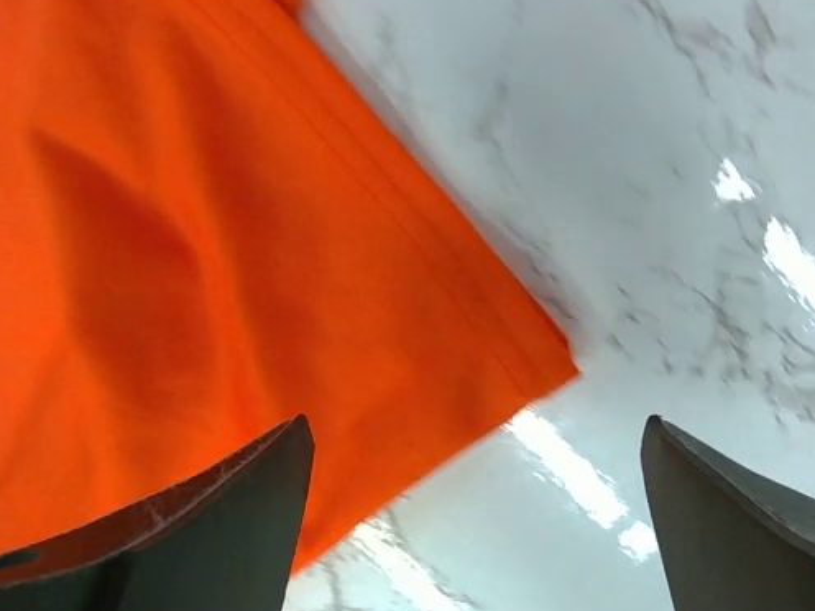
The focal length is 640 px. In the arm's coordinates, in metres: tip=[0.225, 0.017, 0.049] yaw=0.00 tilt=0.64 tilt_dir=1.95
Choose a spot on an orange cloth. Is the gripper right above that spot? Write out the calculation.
Orange cloth: at (207, 253)
Going straight down, the gripper lands at: (509, 387)
Offset right in the picture ~ -0.095 m
Offset up in the picture ~ 0.035 m
Picture right, in the arm's axes = (cos(yaw), sin(yaw)) = (cos(0.00), sin(0.00)) = (1.000, 0.000)
Picture up, in the arm's axes = (-sin(yaw), cos(yaw)) = (0.000, 1.000)
Move = offset right * picture right + offset up * picture up = -0.095 * (1.000, 0.000) + 0.035 * (0.000, 1.000) = (-0.095, 0.035) m
Target = tip + move = (0.225, 0.017) + (-0.095, 0.035) = (0.130, 0.052) m
Distance to move = sqrt((-0.095)**2 + 0.035**2) = 0.101 m
Lined up (within 0.02 m)? 0.101 >= 0.02, so no
